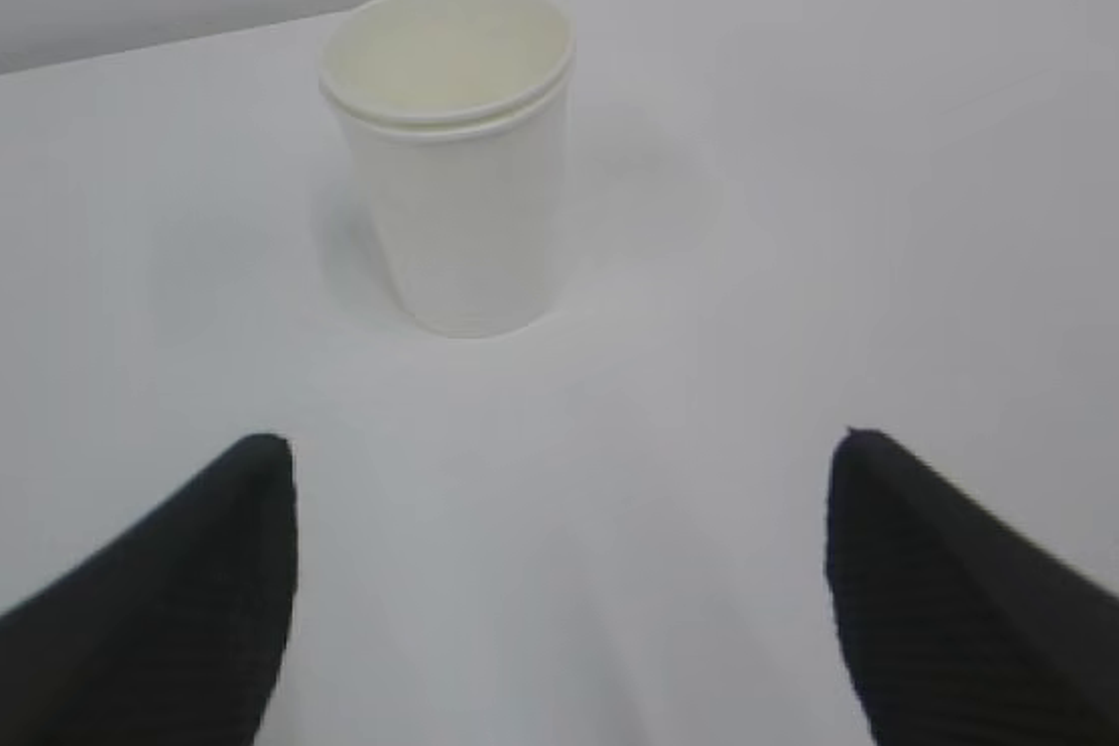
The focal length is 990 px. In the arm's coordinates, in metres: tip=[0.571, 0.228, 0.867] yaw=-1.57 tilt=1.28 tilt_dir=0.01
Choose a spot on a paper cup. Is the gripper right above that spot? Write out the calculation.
Paper cup: at (444, 77)
Spot straight below the gripper: below the image
Error right in the image ≈ -0.035 m
Error up in the image ≈ 0.185 m
Image right, in the arm's axes = (cos(yaw), sin(yaw)) = (cos(-1.57), sin(-1.57)) = (0.001, -1.000)
Image up, in the arm's axes = (-sin(yaw), cos(yaw)) = (1.000, 0.001)
Move = error right * image right + error up * image up = -0.035 * (0.001, -1.000) + 0.185 * (1.000, 0.001) = (0.185, 0.035) m
Target = tip + move = (0.571, 0.228) + (0.185, 0.035) = (0.756, 0.263) m
Length of the move = sqrt(0.185^2 + 0.035^2) = 0.188 m
Lined up (within 0.02 m)? 0.188 >= 0.02, so no
